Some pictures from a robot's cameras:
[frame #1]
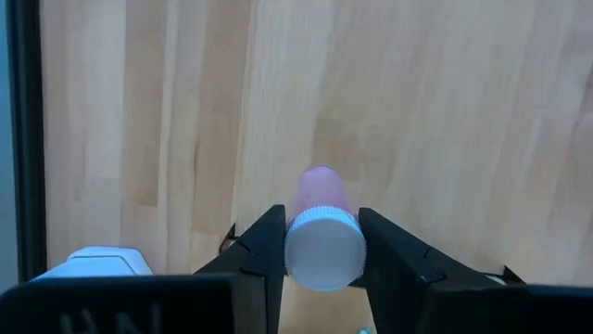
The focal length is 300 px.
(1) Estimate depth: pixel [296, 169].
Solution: From the viewpoint of this photo, pixel [296, 169] is 21.0 centimeters away.
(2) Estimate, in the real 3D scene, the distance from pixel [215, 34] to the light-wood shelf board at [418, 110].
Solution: The segment joining pixel [215, 34] and the light-wood shelf board at [418, 110] has a length of 24.8 centimeters.
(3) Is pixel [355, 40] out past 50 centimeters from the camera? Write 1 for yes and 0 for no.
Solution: 0
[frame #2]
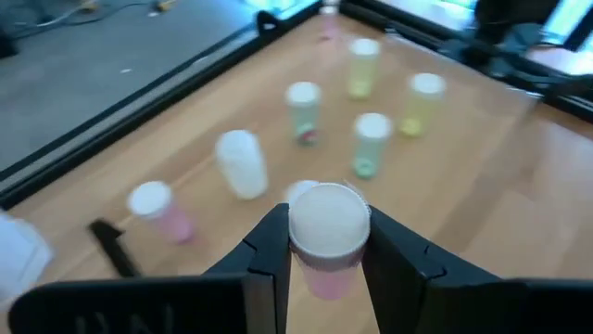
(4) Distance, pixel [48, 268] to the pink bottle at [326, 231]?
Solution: From pixel [48, 268] to the pink bottle at [326, 231] it is 46.1 centimeters.
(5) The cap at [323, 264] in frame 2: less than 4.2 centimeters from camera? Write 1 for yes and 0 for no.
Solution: 0
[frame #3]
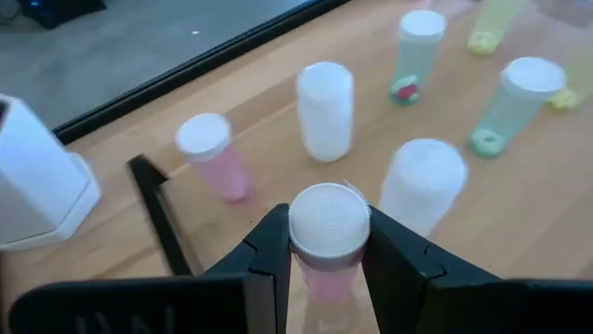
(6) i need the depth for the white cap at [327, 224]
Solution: From where the picture was taken, the white cap at [327, 224] is about 9.1 centimeters away.
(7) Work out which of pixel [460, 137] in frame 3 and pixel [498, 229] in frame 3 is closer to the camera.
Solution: Checking pixel [460, 137] in frame 3 against pixel [498, 229] in frame 3, the one with less depth is pixel [498, 229] in frame 3.
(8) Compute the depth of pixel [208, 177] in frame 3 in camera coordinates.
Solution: Looking through the camera, pixel [208, 177] in frame 3 is about 17.1 centimeters away.
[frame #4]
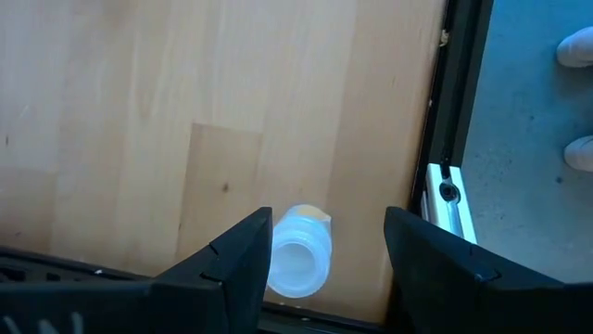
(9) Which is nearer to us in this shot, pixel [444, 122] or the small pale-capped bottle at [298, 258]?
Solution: For pixel [444, 122] versus the small pale-capped bottle at [298, 258], closer to the camera is the small pale-capped bottle at [298, 258].
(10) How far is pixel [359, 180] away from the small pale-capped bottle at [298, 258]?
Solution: The distance of pixel [359, 180] from the small pale-capped bottle at [298, 258] is about 7.6 centimeters.
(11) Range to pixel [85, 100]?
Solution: The distance from the camera to pixel [85, 100] is 20.1 centimeters.
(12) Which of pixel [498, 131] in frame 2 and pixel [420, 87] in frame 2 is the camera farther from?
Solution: Given pixel [498, 131] in frame 2 and pixel [420, 87] in frame 2, the farther one from the lens is pixel [498, 131] in frame 2.
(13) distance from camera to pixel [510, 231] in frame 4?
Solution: The depth of pixel [510, 231] in frame 4 is 92.4 centimeters.
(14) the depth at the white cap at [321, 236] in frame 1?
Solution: The estimated depth of the white cap at [321, 236] in frame 1 from the camera is 9.0 centimeters.
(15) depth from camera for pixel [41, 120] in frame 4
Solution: Pixel [41, 120] in frame 4 lies at roughly 20.5 centimeters from the camera.
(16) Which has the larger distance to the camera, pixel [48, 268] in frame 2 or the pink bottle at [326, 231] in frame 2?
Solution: Between pixel [48, 268] in frame 2 and the pink bottle at [326, 231] in frame 2, the one lying at greater depth is pixel [48, 268] in frame 2.
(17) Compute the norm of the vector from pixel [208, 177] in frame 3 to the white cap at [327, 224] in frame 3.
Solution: Between pixel [208, 177] in frame 3 and the white cap at [327, 224] in frame 3, the distance is 10.0 centimeters.
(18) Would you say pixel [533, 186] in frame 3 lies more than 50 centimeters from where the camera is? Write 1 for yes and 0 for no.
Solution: 0
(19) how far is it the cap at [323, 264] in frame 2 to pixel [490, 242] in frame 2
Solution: distance from the cap at [323, 264] in frame 2 to pixel [490, 242] in frame 2 is roughly 38.7 centimeters
